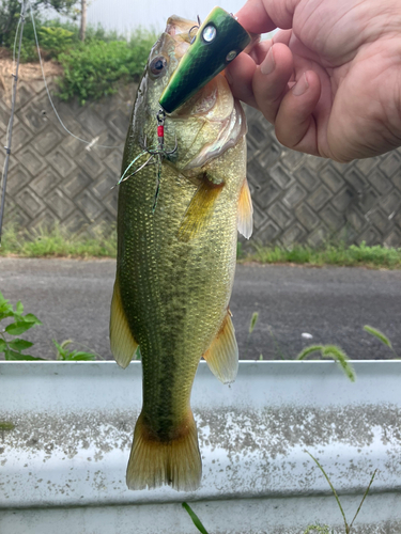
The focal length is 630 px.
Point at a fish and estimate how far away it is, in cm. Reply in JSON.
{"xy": [178, 260], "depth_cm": 42.2}
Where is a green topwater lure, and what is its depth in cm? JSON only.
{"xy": [194, 78], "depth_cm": 38.1}
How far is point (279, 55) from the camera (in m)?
0.44
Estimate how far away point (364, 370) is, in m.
0.51
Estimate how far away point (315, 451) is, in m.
0.48
